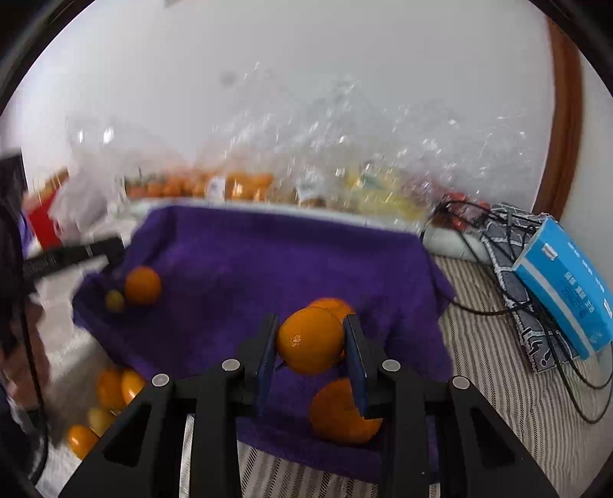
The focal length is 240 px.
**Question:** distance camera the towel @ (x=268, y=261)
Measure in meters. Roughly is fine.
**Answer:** 0.24 meters

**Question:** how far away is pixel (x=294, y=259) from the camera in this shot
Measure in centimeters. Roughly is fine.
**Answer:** 24 centimeters

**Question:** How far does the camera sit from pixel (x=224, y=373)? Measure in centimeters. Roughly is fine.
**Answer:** 7 centimeters

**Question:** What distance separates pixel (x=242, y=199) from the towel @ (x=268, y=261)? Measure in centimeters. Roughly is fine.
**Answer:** 14 centimeters

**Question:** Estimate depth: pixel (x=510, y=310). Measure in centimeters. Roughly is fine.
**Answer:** 17 centimeters

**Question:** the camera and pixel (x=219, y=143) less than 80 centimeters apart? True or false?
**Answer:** True

